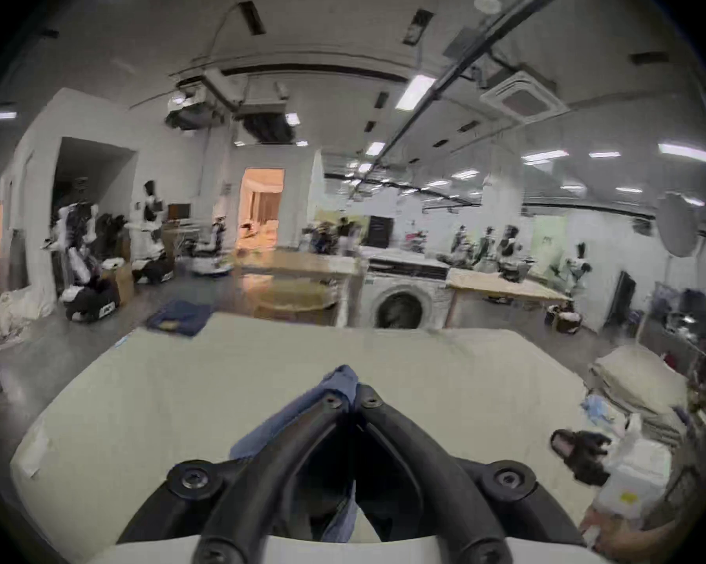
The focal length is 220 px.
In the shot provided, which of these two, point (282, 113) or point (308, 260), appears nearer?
point (308, 260)

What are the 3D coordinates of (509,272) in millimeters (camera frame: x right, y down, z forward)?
(1676, -110, 2034)

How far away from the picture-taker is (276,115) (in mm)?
3819

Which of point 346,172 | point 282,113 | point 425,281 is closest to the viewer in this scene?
point 425,281

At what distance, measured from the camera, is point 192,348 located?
0.620 meters

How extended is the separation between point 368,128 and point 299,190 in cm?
407.5

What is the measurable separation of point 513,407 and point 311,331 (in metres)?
0.833

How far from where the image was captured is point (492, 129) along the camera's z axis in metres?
5.367

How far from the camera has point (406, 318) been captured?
1.508 metres

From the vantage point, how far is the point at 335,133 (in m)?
7.063

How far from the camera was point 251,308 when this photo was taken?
1.564m

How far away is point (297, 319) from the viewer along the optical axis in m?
1.483

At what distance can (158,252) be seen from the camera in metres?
2.478

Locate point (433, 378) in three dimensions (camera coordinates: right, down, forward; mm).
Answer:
(275, 327, 686)

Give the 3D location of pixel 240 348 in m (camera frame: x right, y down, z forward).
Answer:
(-0.396, 0.234, 0.701)

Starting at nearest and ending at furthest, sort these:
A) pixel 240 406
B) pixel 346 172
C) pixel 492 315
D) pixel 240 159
pixel 240 406
pixel 492 315
pixel 240 159
pixel 346 172

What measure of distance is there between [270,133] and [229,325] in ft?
17.865

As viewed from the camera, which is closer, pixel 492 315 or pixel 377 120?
pixel 492 315

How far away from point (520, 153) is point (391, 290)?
7.428m

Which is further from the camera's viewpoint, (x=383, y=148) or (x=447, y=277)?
(x=383, y=148)

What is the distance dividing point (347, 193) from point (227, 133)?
4.531 meters

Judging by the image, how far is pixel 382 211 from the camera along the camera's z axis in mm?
7742

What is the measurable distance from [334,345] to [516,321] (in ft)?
11.688
